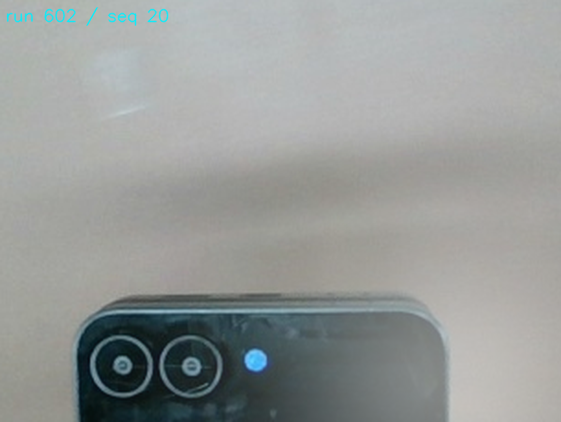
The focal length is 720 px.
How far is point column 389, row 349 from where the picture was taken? 135 millimetres or so.
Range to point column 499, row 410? That's 371 millimetres.
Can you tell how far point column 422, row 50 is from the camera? 340 millimetres from the camera.
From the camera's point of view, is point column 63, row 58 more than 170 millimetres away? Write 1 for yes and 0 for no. 1
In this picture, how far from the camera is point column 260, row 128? Looks like 351 millimetres.
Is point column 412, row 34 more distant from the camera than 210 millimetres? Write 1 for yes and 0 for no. 1
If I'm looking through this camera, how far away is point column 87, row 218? Approximately 363 millimetres.
